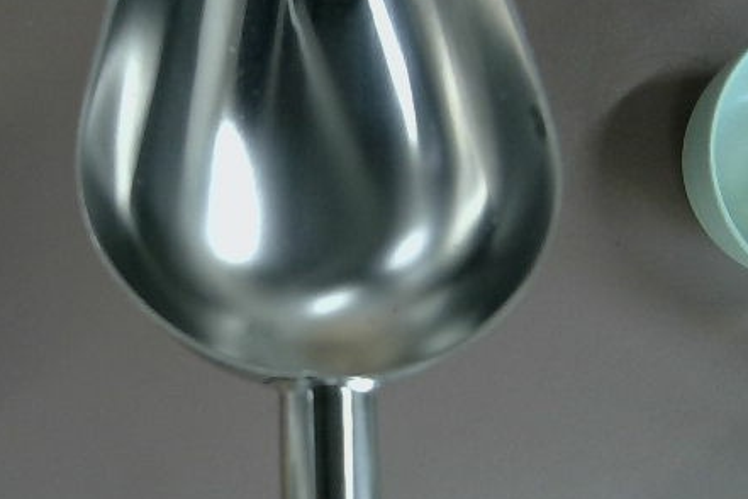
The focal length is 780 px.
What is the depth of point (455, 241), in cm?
12.9
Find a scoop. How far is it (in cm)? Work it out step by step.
Position in the image: (318, 156)
Edges: (111, 263), (533, 263)
Apparent span = 533 − 111 = 422 px
Actual span ≈ 7.3 cm
Depth = focal length × actual span / apparent span = 780 × 7.3 / 422 = 13.5 cm
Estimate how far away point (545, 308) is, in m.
0.411
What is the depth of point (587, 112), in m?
0.413
